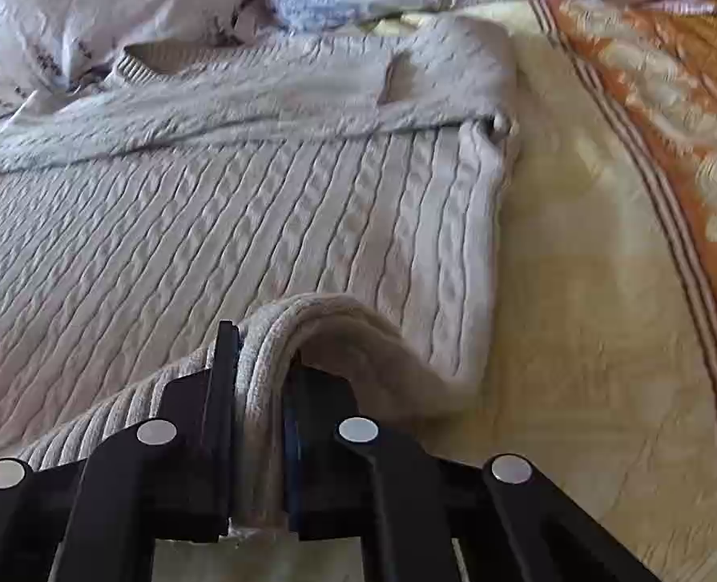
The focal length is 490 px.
- Which is closer to the camera if you compare the surface at <314, 259> and the surface at <215, 162>?
- The surface at <314, 259>.
- Which is closer to the camera if you compare the surface at <312, 197> and the surface at <412, 62>?
- The surface at <312, 197>.
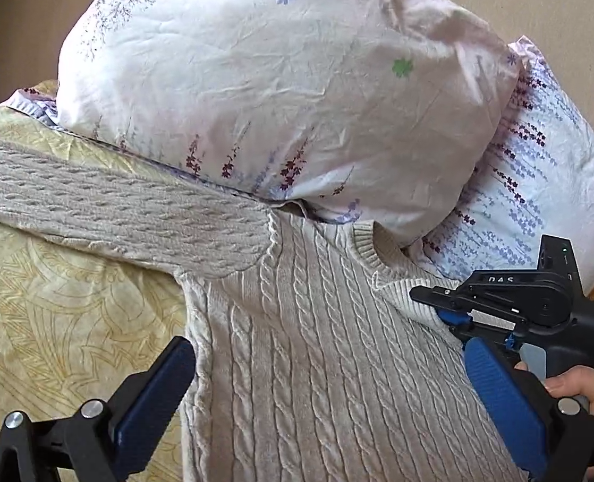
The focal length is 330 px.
- Which is closer to the camera if you compare the surface at <222, 371> and the surface at <502, 337>?
- The surface at <222, 371>.
- Which is closer to the camera if you compare the surface at <374, 259> and the surface at <386, 2>?
- The surface at <386, 2>.
